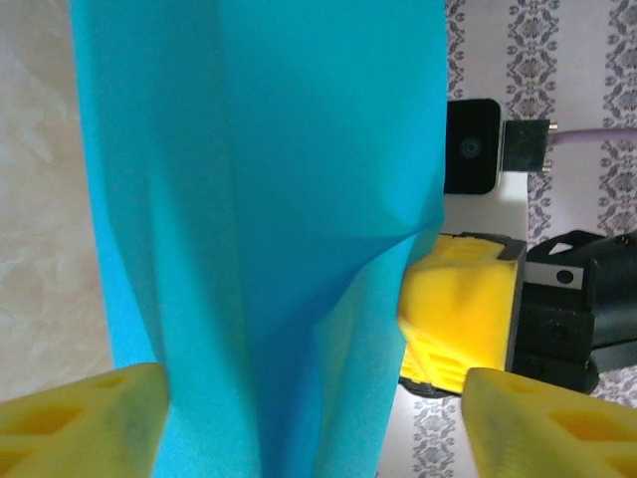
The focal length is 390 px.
How far is the point at (453, 292) from me, looking through this camera? Round it. Say it as you would aloud. eleven centimetres
Let me check the distance from the point at (86, 286) to the point at (524, 340). Round it. Say it as you would aloud. twenty-two centimetres
Out of the point at (524, 340) and the point at (612, 320), which one is the farther away? the point at (612, 320)
How far back from the lens is the point at (86, 286)? Round it. Say it as you would aloud. twenty-two centimetres
What is the distance between the camera and the point at (442, 427)? Round it. Say it as you would aloud. sixty-three centimetres
Estimate depth: the point at (530, 309). Round it. Say it as you would aloud. sixteen centimetres
